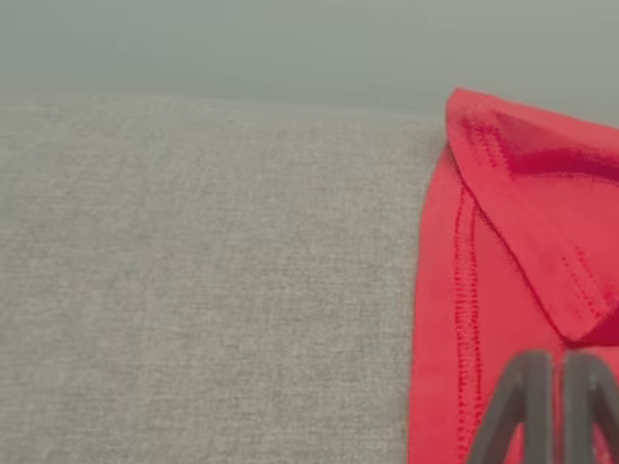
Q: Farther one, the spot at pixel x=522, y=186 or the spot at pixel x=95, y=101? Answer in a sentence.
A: Measured from the camera, the farther of the spot at pixel x=522, y=186 and the spot at pixel x=95, y=101 is the spot at pixel x=95, y=101.
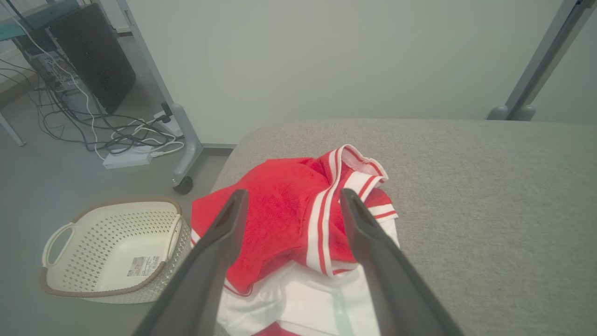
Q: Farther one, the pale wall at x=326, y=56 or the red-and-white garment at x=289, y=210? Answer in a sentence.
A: Measured from the camera, the farther of the pale wall at x=326, y=56 and the red-and-white garment at x=289, y=210 is the pale wall.
